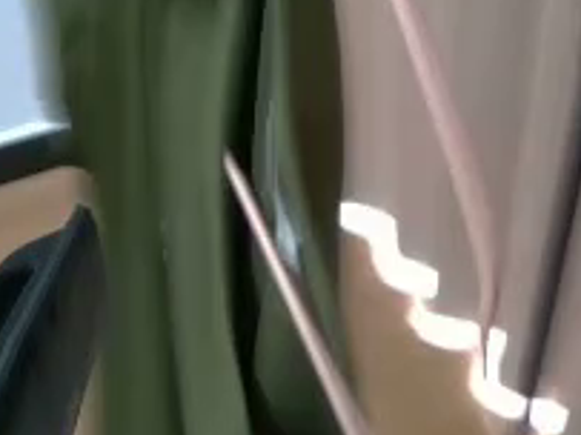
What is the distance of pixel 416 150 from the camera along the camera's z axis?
1.223 metres

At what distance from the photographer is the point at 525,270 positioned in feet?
3.667

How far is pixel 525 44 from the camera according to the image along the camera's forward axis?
95.5cm

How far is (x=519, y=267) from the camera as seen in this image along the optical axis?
3.707 feet

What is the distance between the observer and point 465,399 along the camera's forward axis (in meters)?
1.341

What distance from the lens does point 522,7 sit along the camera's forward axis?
93.3cm

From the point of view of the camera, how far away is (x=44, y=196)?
1.815 metres
